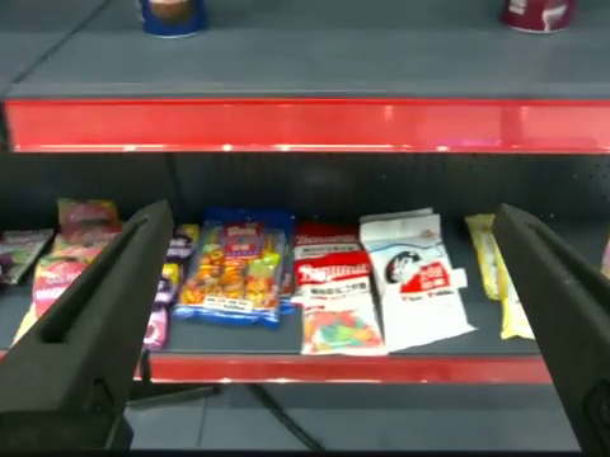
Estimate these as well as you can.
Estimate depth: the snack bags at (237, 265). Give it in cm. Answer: 69
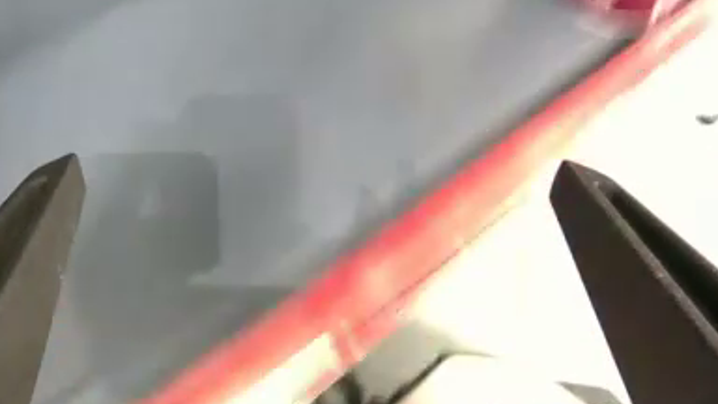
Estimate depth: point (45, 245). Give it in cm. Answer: 10
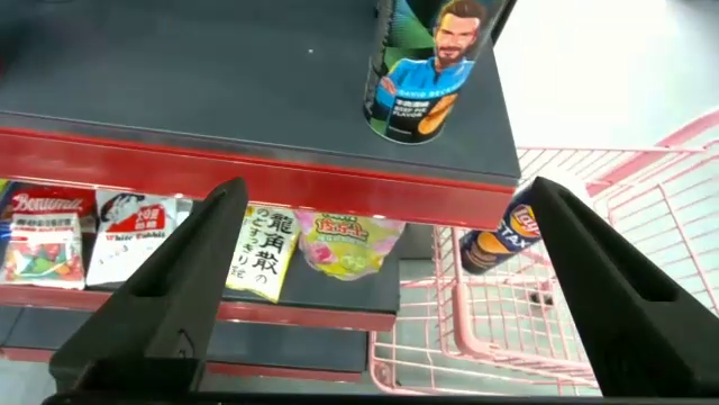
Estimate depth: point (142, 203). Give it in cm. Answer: 63
